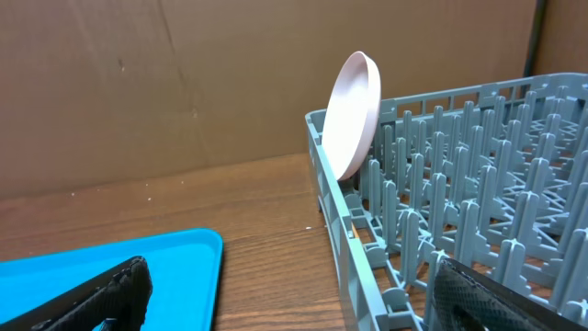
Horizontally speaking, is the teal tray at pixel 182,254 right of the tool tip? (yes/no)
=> No.
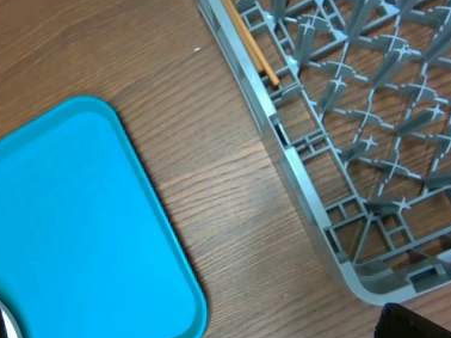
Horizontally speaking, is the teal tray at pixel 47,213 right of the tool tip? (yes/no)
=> No.
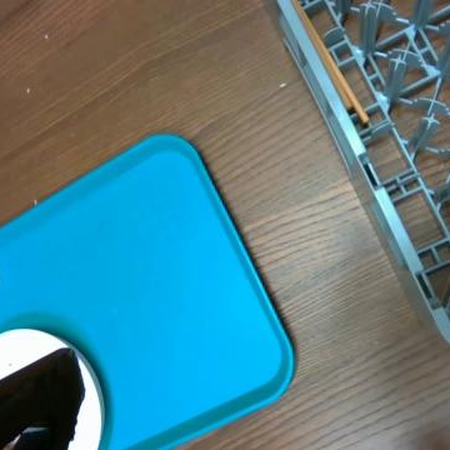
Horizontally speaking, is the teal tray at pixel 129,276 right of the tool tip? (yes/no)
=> No.
